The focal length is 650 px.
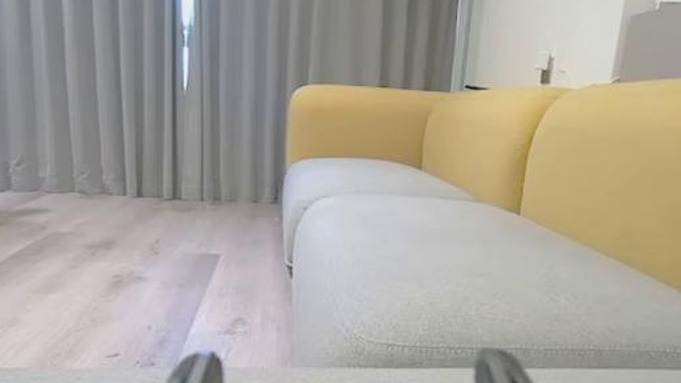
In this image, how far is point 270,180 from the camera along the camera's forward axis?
3778mm

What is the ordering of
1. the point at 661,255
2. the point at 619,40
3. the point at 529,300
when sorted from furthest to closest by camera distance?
the point at 619,40 → the point at 661,255 → the point at 529,300

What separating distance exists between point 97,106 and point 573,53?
8.325 ft

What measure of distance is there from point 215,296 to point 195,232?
935 millimetres

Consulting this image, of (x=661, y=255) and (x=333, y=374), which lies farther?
(x=661, y=255)

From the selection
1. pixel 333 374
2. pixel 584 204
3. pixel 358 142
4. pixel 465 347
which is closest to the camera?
pixel 333 374

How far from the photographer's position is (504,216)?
1461mm

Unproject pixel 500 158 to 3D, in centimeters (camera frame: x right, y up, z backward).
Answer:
(45.8, 9.1, -191.3)

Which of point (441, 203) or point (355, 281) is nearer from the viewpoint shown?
point (355, 281)

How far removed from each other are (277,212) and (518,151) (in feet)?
5.829

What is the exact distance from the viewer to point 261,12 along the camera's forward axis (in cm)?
370.3

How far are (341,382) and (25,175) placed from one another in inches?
144.17

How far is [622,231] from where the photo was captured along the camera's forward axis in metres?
1.222

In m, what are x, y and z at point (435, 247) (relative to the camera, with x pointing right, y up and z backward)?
(0.149, -0.088, -1.024)

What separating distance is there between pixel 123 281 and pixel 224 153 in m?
1.826

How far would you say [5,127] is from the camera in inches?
143.39

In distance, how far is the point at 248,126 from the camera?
3754 mm

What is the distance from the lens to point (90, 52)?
3.645 m

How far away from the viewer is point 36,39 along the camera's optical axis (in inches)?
142.13

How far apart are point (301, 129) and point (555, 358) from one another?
234.1 cm

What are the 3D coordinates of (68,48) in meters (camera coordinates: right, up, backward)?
(-1.443, 0.744, -3.621)

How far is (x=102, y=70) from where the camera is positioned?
3659mm

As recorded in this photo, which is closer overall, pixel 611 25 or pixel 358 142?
pixel 611 25
